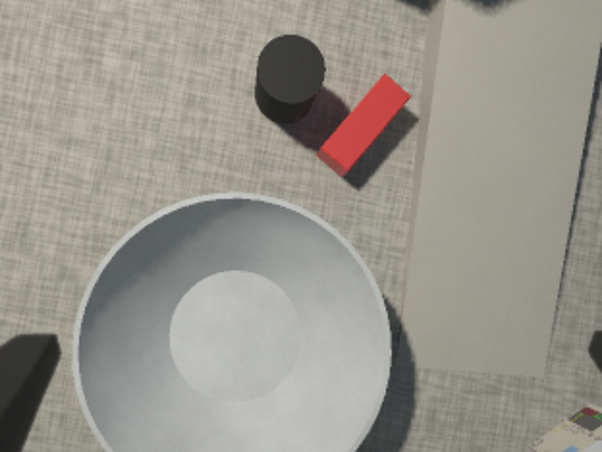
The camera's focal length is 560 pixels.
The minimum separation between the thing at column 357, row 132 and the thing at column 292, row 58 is 1.8 cm.
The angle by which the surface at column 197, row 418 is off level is 49 deg.
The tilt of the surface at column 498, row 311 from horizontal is 8 deg.
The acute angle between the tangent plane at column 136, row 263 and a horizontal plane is 56 deg.
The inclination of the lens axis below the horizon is 83 deg.
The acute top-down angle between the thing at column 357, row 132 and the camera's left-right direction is 50 deg.
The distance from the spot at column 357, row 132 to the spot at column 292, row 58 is 5.0 cm.
